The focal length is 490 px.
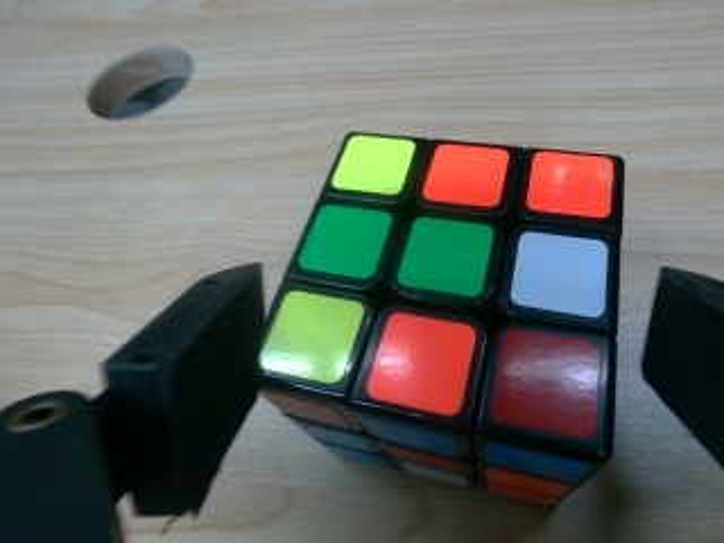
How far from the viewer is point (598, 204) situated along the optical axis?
80 mm

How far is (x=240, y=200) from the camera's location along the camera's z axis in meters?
0.18

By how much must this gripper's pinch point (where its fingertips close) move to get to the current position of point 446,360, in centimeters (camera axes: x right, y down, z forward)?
(-0.6, 0.7, -3.8)

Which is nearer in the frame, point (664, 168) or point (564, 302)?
point (564, 302)

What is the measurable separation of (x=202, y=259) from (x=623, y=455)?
13.6 cm

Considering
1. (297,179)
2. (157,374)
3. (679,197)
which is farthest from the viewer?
(297,179)

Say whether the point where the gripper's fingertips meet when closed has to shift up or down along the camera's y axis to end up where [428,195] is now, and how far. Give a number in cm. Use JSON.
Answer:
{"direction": "up", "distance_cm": 2.0}

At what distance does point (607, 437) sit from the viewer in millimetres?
61

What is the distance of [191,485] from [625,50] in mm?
200

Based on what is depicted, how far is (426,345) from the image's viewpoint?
0.248ft

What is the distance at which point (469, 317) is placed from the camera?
3.00 inches

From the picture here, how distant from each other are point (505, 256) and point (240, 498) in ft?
0.30

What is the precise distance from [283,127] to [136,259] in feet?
0.24

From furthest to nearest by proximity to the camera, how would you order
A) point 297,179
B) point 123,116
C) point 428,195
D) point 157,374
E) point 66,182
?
point 123,116 → point 66,182 → point 297,179 → point 428,195 → point 157,374

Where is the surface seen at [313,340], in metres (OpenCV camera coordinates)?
(-0.007, 0.010, 0.071)

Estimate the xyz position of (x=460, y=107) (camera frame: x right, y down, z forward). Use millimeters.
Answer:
(37, -61, 181)

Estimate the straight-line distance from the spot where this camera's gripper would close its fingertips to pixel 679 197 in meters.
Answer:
0.09

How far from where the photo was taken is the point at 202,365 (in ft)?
0.24

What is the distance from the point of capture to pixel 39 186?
20.6 cm

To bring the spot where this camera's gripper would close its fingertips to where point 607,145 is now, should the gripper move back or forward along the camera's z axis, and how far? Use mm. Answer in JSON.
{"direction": "forward", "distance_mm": 45}

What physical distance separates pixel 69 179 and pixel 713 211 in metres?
0.23

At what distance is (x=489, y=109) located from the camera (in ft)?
0.58

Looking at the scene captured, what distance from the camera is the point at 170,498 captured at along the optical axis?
0.228 ft

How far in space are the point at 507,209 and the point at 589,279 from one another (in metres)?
0.02

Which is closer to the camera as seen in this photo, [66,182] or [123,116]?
[66,182]

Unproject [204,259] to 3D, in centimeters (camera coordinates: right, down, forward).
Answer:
(-5.1, -0.4, 16.8)
